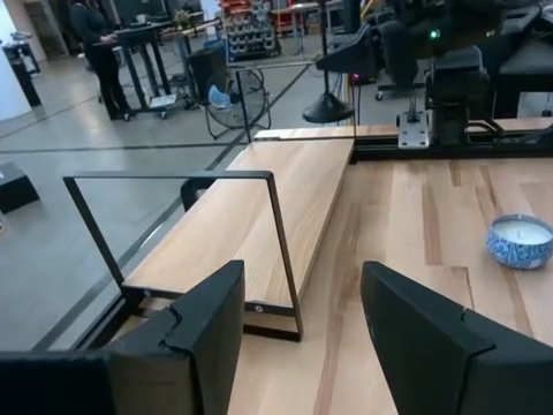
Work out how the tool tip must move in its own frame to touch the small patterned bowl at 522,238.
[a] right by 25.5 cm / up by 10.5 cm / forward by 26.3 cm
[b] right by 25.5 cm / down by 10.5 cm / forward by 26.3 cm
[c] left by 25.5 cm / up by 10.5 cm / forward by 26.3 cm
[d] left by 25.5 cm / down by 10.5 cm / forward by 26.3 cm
[b] right by 25.5 cm / down by 10.5 cm / forward by 26.3 cm
